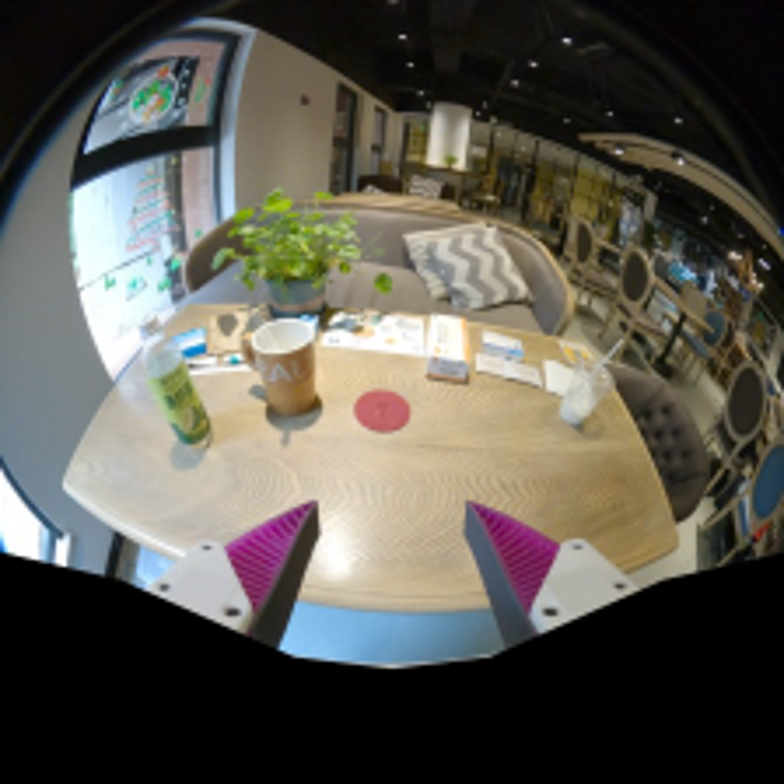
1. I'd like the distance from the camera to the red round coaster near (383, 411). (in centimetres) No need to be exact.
49 cm
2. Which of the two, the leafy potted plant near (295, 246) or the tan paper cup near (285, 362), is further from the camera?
the leafy potted plant
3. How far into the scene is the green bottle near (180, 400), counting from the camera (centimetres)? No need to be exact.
33 cm
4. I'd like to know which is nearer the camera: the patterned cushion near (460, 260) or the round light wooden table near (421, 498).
the round light wooden table
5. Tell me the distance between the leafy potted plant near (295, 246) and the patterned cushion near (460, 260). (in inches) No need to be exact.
37 in
